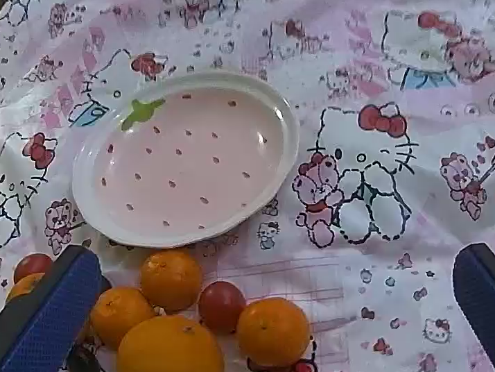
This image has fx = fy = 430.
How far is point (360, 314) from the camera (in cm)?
24.3
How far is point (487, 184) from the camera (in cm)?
28.4
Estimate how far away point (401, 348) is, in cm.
21.7
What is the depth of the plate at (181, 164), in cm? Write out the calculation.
Actual size ≈ 19.7 cm
Edges: (74, 200), (296, 120)
Size in pixels = √((296 − 74)² + (200 − 120)²) = 236 px
Distance = focal length × actual size / size in pixels = 430 × 19.7 / 236 = 35.9 cm
